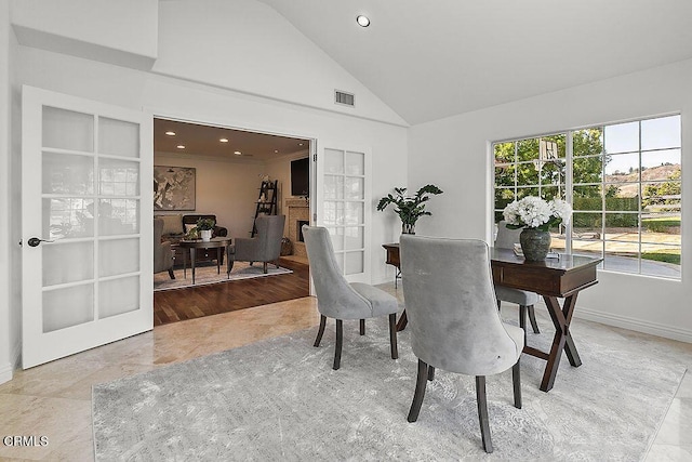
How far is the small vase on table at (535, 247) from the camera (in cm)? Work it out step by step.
Edges: (536, 228), (536, 261)
True size ≈ 22.8 cm
Size in pixels = 261 − 228 = 33 px
Focal length ≈ 360 px
Distance from the camera = focal length × true size / size in pixels = 360 × 22.8 / 33 = 248.7 cm
